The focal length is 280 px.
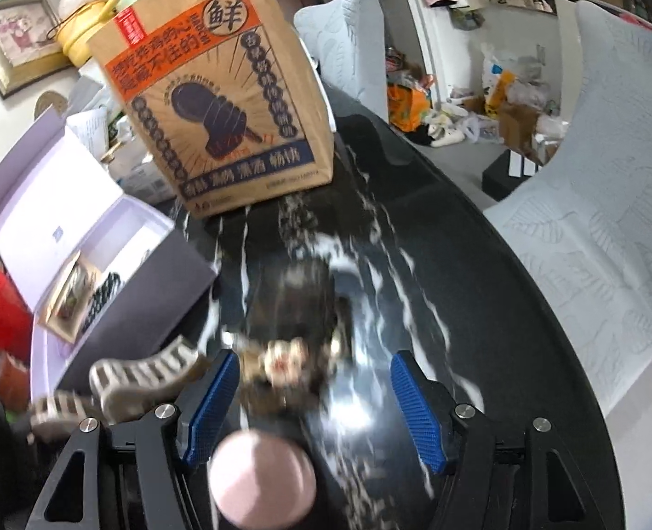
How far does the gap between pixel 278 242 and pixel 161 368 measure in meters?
0.128

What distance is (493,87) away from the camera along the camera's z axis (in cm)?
128.3

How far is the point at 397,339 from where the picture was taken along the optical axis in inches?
5.63

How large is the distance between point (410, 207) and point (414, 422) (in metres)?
0.156

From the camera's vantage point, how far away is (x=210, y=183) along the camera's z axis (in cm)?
24.6

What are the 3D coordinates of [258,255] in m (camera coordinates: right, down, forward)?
(-0.053, -0.008, 0.219)

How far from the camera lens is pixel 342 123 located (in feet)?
1.086

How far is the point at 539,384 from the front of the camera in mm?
101

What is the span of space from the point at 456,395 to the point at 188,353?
0.155 metres

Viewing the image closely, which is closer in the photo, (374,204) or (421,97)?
(374,204)

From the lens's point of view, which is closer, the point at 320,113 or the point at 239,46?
the point at 239,46

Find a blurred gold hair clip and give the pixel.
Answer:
(284, 364)

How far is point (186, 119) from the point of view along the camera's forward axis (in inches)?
7.74

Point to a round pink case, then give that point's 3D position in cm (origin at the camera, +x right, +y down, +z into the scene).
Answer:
[261,479], at (-2.7, 9.3, 9.5)

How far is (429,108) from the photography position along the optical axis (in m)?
1.566

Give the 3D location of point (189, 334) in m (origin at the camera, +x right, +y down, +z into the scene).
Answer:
(-0.103, 0.051, 0.190)

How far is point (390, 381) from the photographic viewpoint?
13.0 cm

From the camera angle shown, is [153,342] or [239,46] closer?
[239,46]

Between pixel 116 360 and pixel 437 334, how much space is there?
222 mm
